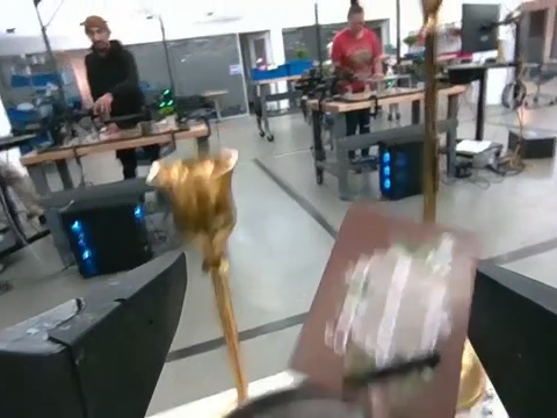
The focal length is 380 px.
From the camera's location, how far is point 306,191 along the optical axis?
152.95 inches

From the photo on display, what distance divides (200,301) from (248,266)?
17.32 inches

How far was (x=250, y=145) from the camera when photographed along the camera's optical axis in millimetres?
6079

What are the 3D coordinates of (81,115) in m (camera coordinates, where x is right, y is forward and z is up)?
(-1.588, 3.059, 0.754)

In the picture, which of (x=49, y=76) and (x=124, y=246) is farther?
(x=49, y=76)

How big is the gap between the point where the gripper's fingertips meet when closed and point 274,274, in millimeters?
2334

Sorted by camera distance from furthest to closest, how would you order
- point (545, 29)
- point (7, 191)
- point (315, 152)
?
1. point (545, 29)
2. point (315, 152)
3. point (7, 191)

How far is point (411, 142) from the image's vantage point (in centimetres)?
318.2

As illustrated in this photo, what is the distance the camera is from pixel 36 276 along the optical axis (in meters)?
2.756

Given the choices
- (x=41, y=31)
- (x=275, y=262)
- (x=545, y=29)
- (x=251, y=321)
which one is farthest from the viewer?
(x=545, y=29)

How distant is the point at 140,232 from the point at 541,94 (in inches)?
224.80

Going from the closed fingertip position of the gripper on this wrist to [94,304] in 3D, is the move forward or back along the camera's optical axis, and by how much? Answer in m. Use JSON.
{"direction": "back", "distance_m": 0.034}

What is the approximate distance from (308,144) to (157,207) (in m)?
3.073

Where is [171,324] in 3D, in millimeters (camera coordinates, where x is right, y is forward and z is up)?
(-27, 94, -29)

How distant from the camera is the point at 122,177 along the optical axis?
350.8cm

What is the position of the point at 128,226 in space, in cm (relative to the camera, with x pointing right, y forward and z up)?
(-102.7, 258.9, -12.4)

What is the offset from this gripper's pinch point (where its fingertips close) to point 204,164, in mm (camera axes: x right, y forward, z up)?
(-40, 31, 36)

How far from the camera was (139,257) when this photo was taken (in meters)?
2.682

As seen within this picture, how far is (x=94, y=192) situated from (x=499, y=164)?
3.571 metres

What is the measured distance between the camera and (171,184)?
137 millimetres

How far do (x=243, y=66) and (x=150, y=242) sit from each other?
311.3 cm

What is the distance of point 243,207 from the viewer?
365.3cm

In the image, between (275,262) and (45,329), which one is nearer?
(45,329)

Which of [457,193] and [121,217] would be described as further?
[457,193]

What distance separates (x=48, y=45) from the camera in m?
4.346

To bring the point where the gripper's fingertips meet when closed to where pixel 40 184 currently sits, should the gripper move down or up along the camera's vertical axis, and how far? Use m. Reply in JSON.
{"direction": "up", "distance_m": 0.196}

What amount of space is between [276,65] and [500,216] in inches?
133.64
